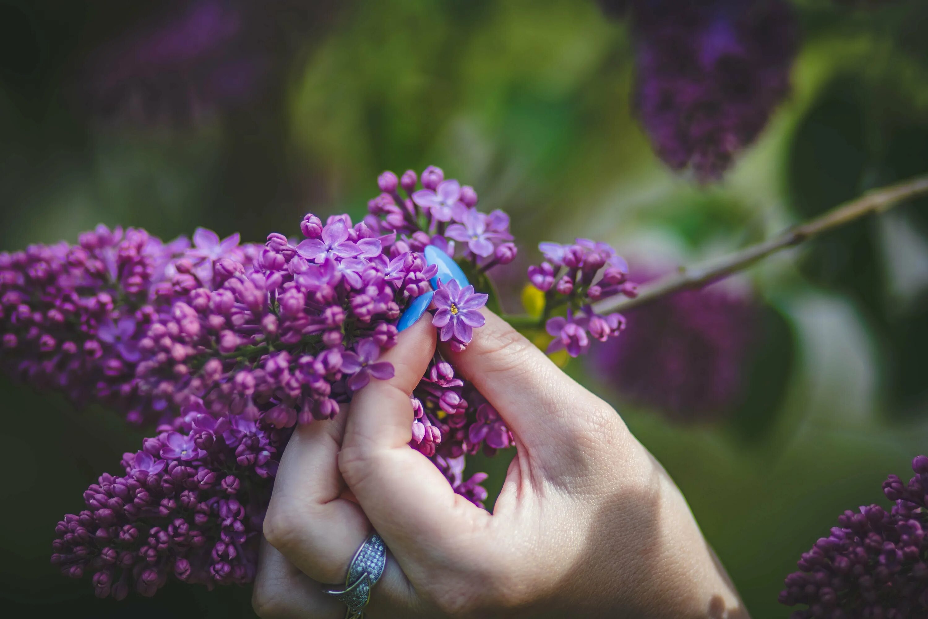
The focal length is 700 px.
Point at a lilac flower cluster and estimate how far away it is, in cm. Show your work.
Pixel: (174, 509)
Edge pixels: (65, 574), (286, 437)
Size in the image = √((286 - 65)² + (574 - 437)²) = 260 px
Actual size ≈ 7.3 cm
Distance = focal length × actual size / size in the image = 700 × 7.3 / 260 = 19.7 cm
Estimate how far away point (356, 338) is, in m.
0.19
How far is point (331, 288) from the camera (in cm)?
17.8
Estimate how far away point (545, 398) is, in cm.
20.9
